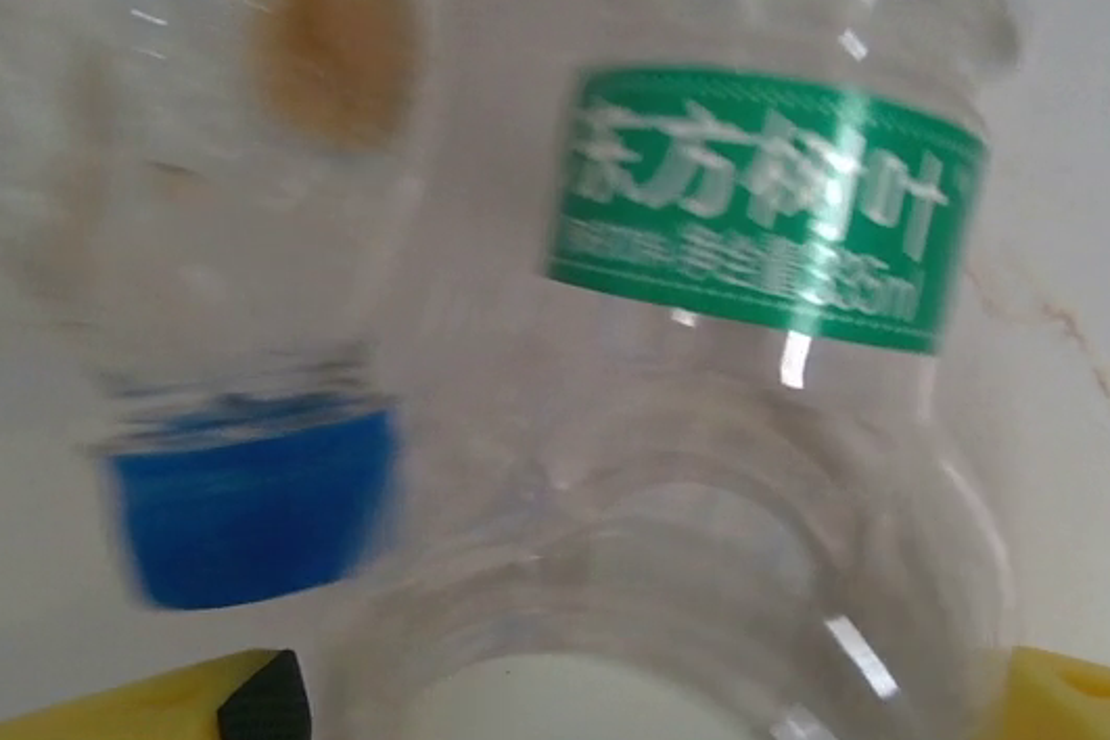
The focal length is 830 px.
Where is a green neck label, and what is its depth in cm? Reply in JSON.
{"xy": [778, 203], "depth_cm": 6.2}
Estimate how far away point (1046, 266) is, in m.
0.101
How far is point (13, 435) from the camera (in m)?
0.139
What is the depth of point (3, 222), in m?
0.134
